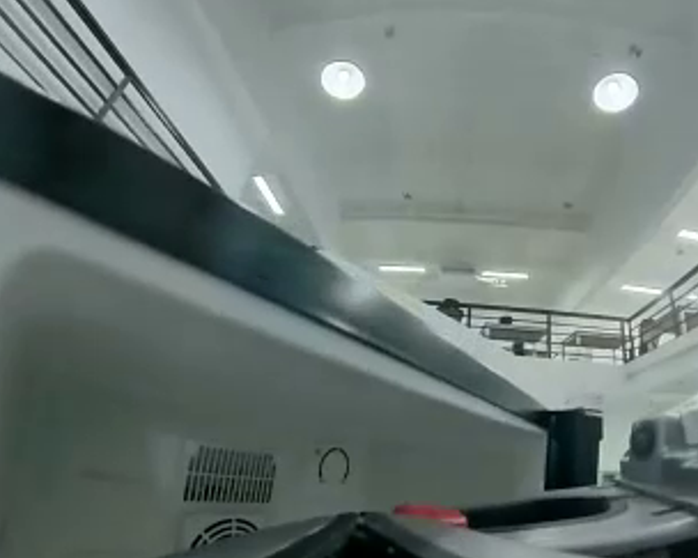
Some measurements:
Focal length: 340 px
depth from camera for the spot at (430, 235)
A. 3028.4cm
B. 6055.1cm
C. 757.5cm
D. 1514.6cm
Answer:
C
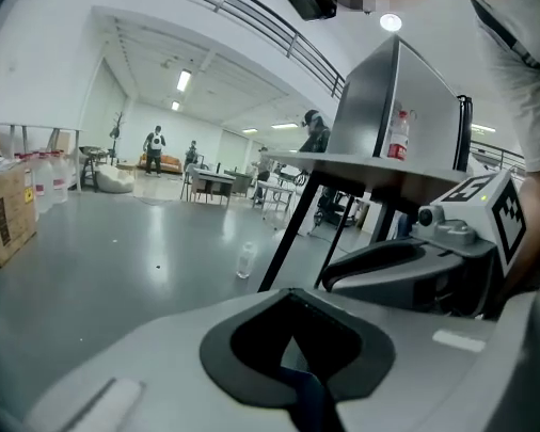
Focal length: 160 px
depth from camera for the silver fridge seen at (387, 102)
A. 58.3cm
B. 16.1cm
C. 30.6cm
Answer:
C
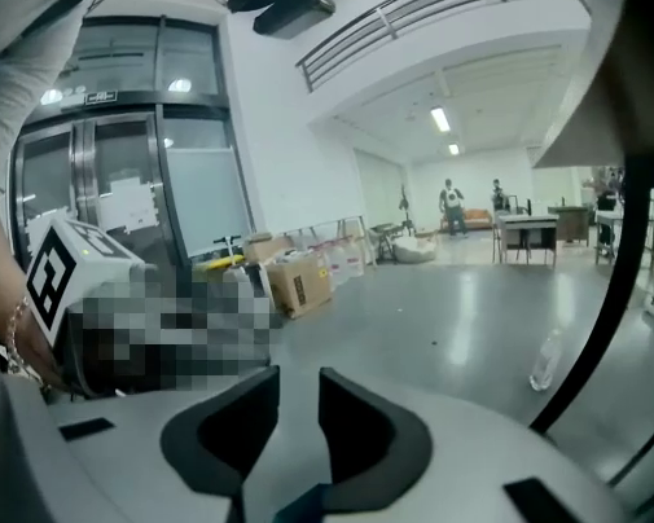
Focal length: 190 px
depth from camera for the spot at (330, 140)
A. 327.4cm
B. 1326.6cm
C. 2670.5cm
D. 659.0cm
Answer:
A
